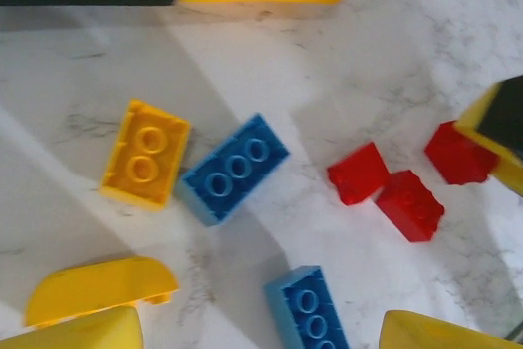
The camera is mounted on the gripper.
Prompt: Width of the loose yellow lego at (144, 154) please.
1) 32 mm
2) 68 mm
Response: 1

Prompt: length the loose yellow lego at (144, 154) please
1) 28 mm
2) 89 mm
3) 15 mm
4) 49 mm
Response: 4

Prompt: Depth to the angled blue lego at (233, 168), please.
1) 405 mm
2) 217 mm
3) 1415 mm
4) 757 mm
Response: 2

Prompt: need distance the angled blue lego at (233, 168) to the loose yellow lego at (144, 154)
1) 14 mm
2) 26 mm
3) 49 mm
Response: 3

